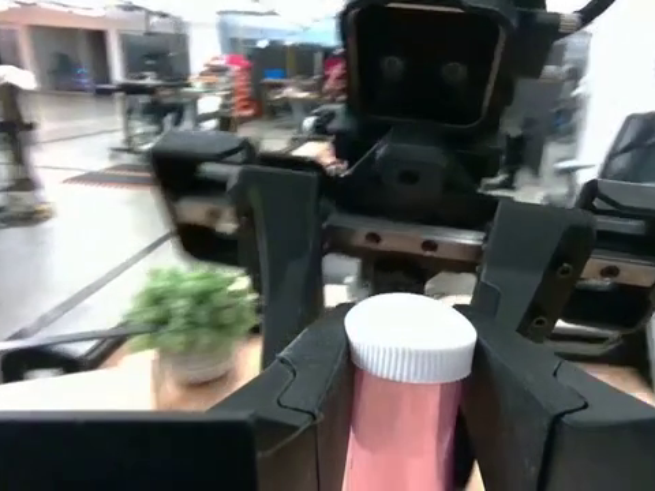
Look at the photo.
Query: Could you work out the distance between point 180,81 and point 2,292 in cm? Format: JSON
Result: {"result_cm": 337.9}
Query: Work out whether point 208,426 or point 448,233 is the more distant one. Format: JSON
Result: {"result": "point 448,233"}
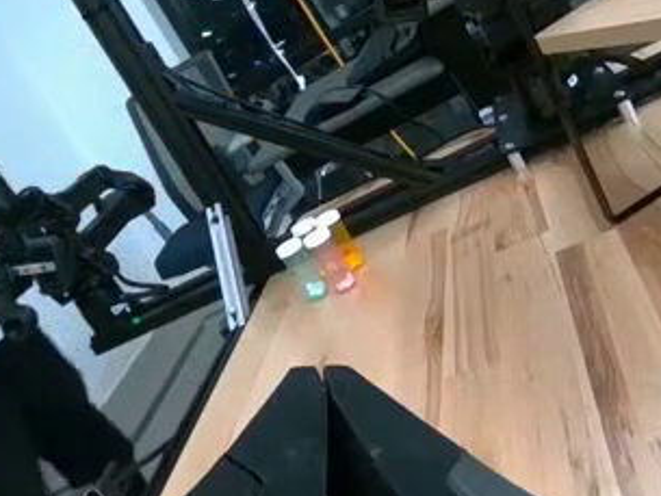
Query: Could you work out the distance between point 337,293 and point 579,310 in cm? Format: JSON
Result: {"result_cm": 26.7}
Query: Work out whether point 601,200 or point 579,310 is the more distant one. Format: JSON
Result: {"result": "point 601,200"}
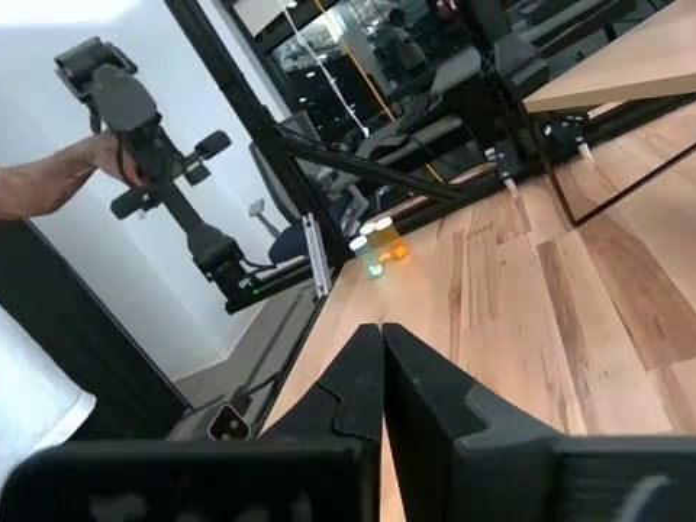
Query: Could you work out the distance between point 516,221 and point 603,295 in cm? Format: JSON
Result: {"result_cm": 21.9}
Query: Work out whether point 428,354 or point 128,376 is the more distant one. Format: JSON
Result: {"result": "point 128,376"}
